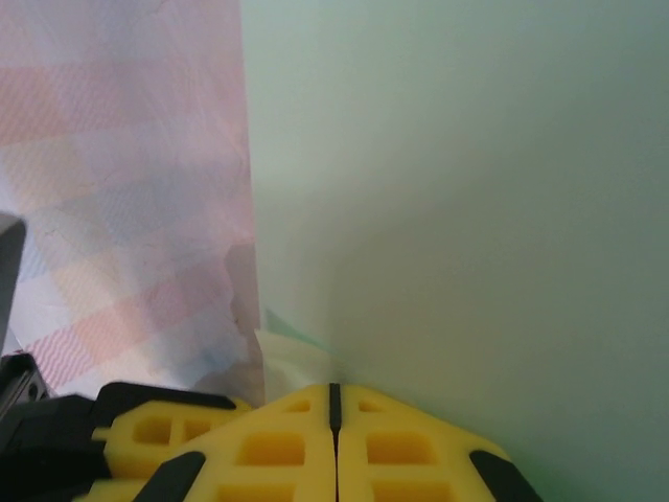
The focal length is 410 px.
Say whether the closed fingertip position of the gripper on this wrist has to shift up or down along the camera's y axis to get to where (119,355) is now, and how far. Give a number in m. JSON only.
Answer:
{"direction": "down", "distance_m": 0.020}

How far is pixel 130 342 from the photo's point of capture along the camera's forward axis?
0.651ft

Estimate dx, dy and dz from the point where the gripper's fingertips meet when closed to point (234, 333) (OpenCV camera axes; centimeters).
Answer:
(-3.0, -1.1, 3.0)

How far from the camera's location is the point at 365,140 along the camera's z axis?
67 mm

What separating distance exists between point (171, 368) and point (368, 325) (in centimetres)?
12.3

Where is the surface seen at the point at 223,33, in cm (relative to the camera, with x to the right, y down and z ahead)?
(-2.0, -4.2, 7.8)

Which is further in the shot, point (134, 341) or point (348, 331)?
point (134, 341)

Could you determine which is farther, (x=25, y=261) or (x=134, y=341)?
(x=25, y=261)

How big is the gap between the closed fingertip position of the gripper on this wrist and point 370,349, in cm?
1.9

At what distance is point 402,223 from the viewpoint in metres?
0.07

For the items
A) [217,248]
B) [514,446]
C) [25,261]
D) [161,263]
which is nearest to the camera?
[514,446]

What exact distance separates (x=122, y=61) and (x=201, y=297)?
0.07 m

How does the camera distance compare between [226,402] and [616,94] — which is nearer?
[616,94]

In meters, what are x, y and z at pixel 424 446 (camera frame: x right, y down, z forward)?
(0.016, 0.032, 0.068)

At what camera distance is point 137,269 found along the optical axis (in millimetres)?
154

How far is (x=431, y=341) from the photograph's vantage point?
7.3cm

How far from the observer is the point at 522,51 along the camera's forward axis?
0.157 feet

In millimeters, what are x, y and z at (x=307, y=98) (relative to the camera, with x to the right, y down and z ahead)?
(-4, -27, 71)

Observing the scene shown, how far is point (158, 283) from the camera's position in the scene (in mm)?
146

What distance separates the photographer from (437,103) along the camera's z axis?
0.06 metres

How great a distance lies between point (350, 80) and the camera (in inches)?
2.52

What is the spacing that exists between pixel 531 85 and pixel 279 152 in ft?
0.15

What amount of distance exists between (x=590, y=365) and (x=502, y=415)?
0.02 m

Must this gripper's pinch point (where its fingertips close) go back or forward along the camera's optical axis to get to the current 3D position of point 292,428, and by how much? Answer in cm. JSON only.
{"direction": "back", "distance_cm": 2.2}

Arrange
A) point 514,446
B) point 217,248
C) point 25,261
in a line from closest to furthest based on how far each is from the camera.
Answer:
1. point 514,446
2. point 217,248
3. point 25,261

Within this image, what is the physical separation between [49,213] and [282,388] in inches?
6.54
